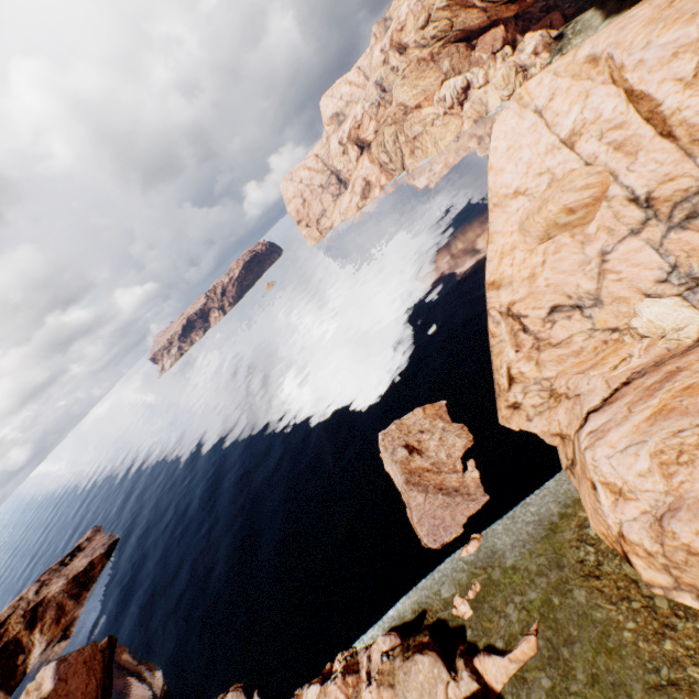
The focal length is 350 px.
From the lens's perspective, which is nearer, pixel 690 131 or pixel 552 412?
pixel 690 131

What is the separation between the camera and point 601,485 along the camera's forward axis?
60.6 feet

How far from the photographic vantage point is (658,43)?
53.4 ft

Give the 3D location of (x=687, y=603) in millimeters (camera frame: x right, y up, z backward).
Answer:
(14470, -10883, -15069)

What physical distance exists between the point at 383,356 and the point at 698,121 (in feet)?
128

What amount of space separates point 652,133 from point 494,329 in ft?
53.4

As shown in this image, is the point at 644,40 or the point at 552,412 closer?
the point at 644,40

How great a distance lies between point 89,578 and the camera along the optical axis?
218ft

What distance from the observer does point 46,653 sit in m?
59.6

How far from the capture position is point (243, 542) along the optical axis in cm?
4397

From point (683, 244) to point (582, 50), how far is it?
501 inches

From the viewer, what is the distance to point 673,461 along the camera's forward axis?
15653 millimetres

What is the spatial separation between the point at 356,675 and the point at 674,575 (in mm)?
17701

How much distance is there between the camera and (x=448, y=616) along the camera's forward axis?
22.4 meters

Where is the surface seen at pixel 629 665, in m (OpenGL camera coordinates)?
(11.86, -13.40, -14.94)

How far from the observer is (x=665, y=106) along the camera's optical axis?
677 inches

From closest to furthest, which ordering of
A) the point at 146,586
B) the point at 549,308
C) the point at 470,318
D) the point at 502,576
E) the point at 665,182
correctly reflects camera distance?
the point at 665,182 < the point at 502,576 < the point at 549,308 < the point at 470,318 < the point at 146,586

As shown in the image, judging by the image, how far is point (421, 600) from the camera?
24.9 meters

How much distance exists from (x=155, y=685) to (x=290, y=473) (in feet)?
81.2

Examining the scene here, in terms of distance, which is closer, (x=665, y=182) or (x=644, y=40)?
(x=644, y=40)

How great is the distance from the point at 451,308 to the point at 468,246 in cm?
1553

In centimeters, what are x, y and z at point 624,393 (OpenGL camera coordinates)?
(1603, -256, -2049)

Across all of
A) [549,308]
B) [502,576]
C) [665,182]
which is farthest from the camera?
[549,308]
